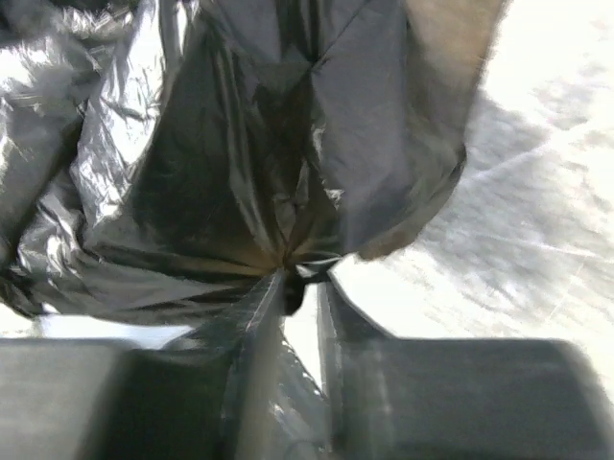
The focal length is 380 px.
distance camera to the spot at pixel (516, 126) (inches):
11.5
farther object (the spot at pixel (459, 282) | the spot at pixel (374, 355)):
spot at pixel (459, 282)
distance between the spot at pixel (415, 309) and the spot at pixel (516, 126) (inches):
6.7
